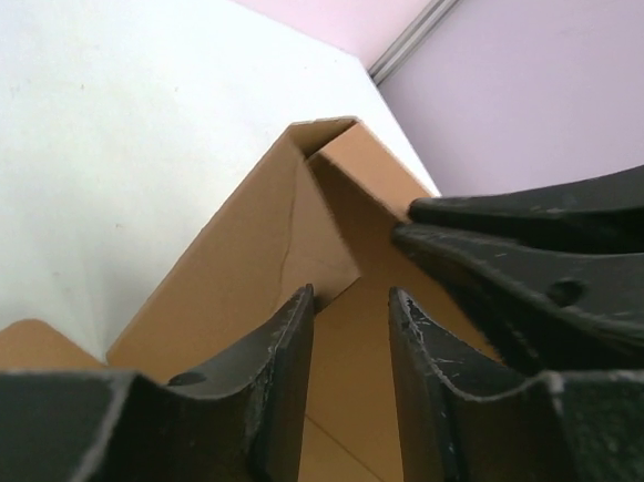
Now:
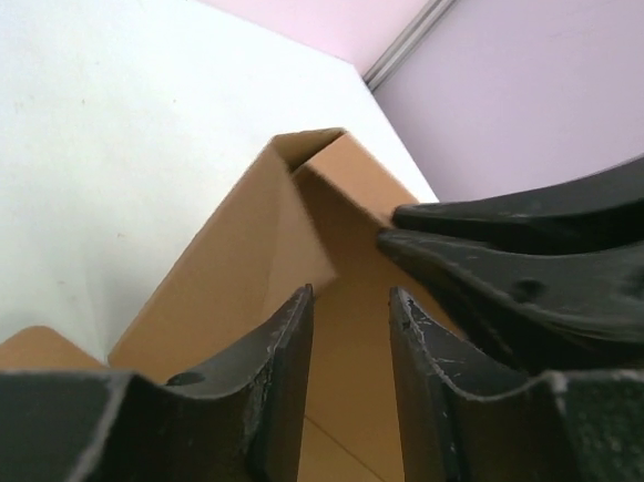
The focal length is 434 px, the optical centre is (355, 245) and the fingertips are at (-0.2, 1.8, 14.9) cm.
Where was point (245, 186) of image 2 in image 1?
[258, 176]
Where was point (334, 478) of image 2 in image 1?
[336, 480]
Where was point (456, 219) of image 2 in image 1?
[480, 214]
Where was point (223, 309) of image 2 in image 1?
[228, 306]
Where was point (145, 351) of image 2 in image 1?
[147, 348]
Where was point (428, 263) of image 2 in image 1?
[449, 260]
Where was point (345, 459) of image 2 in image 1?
[347, 461]
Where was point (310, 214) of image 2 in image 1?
[330, 207]
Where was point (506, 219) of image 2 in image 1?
[536, 215]
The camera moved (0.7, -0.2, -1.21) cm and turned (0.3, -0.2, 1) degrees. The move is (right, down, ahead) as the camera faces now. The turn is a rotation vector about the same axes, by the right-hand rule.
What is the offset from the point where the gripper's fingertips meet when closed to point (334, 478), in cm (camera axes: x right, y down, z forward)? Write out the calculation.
Match in image 1: (336, 480)
Lens distortion: small
Without the rotation = (336, 480) rotated by (-0.3, 0.2, -1) degrees = (342, 483)
Shift in x = 342 − 334 = 8 px, too small to triangulate
Estimated depth ≈ 30.5 cm
Right of the camera = (x − centre x) × depth / focal length = (334 − 355) × 30.5 / 434 = -1.5 cm
Down from the camera = (y − centre y) × depth / focal length = (478 − 245) × 30.5 / 434 = 16.4 cm
Offset = (right, down, depth) − fingertips = (-1.5, 16.4, 30.5) − (-0.2, 1.8, 14.9) = (-1.3, 14.6, 15.6) cm
Between the fingers? no
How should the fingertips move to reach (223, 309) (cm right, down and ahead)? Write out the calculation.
Match in image 1: (228, 306)
Lens distortion: small
Without the rotation = (228, 306) rotated by (-0.3, 0.2, -1) degrees = (231, 310)
Shift in x = 231 − 223 = 8 px, too small to triangulate
Estimated depth ≈ 19.9 cm
Right of the camera = (x − centre x) × depth / focal length = (223 − 355) × 19.9 / 434 = -6.1 cm
Down from the camera = (y − centre y) × depth / focal length = (309 − 245) × 19.9 / 434 = 2.9 cm
Offset = (right, down, depth) − fingertips = (-6.1, 2.9, 19.9) − (-0.2, 1.8, 14.9) = (-5.9, 1.1, 5.0) cm
Between the fingers? no
